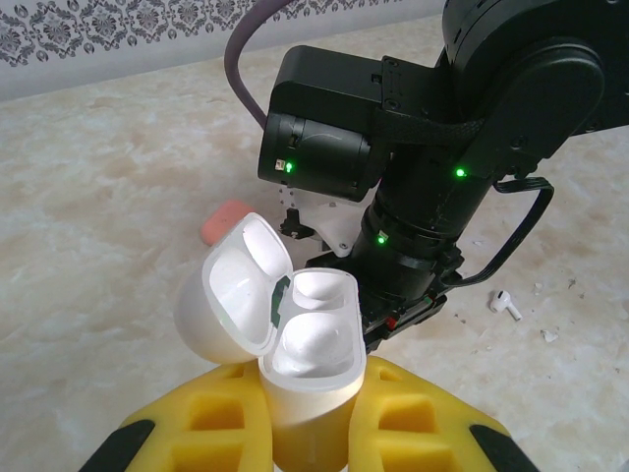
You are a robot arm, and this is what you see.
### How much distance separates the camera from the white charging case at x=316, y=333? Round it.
3 in.

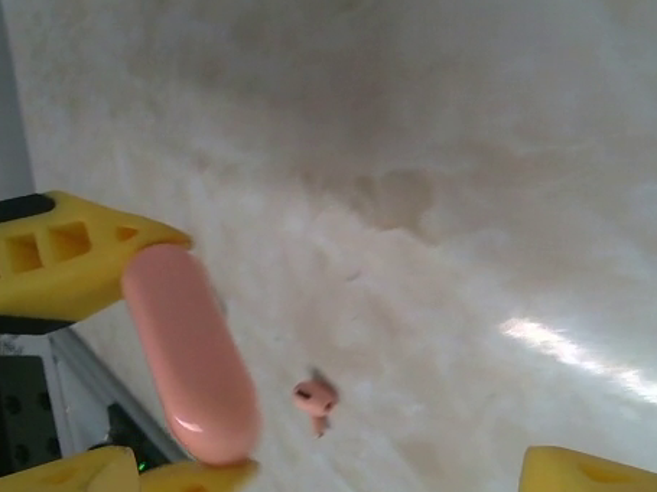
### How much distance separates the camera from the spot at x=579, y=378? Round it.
7 in.

